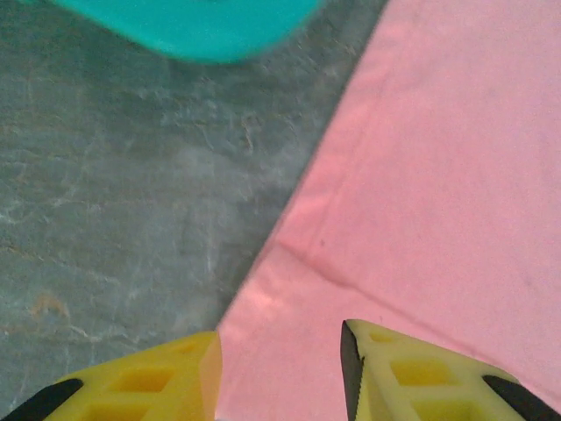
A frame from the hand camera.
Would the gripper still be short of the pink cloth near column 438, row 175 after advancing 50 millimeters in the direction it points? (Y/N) Y.
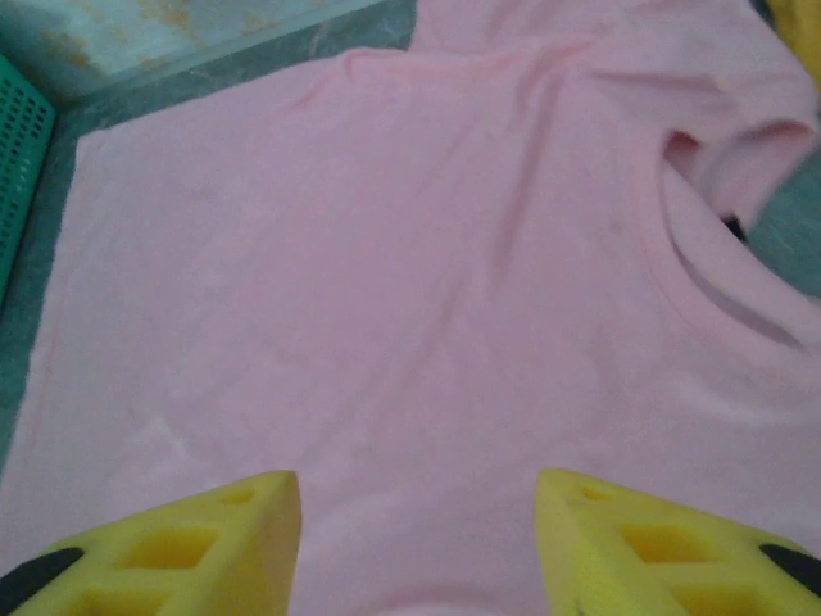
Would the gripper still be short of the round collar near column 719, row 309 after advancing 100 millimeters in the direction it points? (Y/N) Y.
